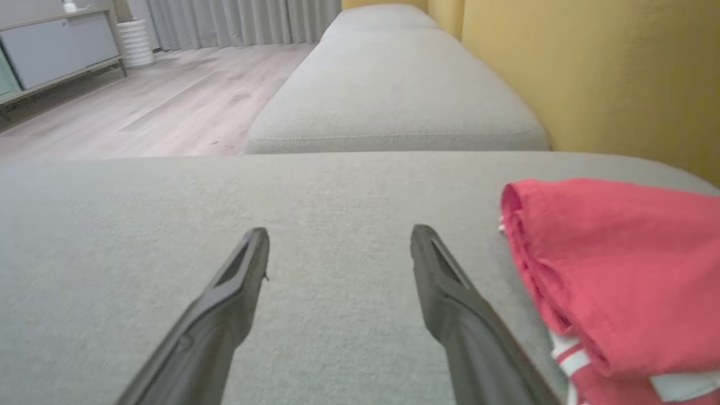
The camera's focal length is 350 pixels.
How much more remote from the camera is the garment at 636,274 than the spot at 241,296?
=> 12.6 centimeters
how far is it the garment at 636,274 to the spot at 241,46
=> 391.6 centimeters
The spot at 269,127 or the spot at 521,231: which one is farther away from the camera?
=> the spot at 269,127
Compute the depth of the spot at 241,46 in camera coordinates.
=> 350.4 centimeters
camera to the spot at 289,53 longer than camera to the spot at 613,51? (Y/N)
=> Y
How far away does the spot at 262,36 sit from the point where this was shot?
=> 352.8 centimeters
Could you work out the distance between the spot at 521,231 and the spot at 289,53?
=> 322.5 centimeters
